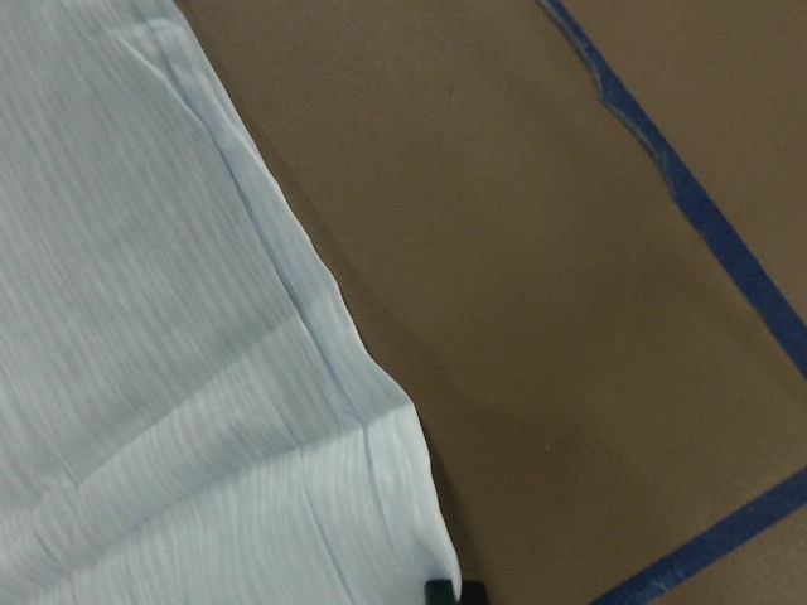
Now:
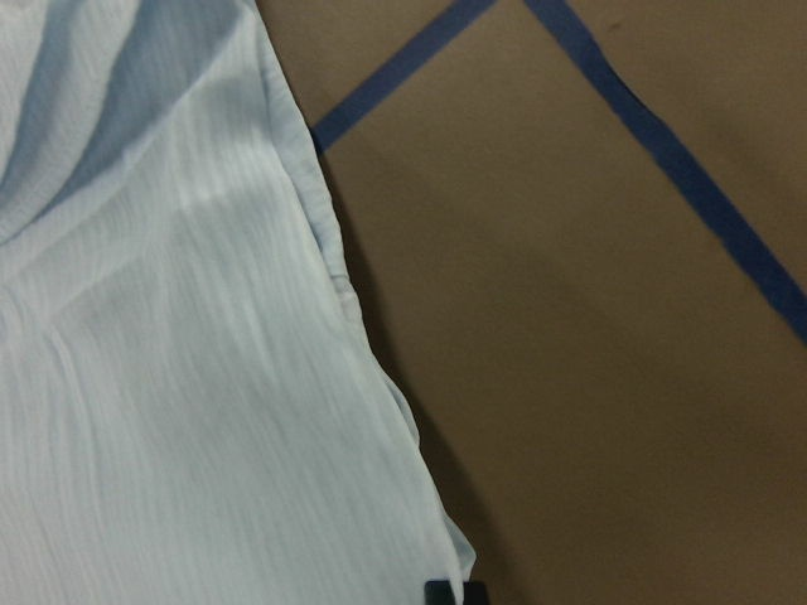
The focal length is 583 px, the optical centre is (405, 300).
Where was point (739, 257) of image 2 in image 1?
out of view
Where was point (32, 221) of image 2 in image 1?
out of view
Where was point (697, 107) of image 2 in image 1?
out of view
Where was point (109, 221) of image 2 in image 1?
out of view
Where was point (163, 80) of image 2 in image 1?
out of view
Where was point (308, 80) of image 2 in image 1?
out of view
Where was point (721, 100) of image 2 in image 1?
out of view
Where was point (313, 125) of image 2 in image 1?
out of view
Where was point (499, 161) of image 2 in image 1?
out of view
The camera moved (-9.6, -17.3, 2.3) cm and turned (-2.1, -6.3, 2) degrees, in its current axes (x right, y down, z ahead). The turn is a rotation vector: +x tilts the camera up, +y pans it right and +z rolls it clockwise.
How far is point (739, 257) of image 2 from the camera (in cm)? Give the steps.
Same point in image 1: out of view, so can't triangulate
Estimated depth ~ 18.2 cm
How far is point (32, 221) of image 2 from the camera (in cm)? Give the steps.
Same point in image 1: out of view, so can't triangulate
Estimated depth ~ 23.9 cm
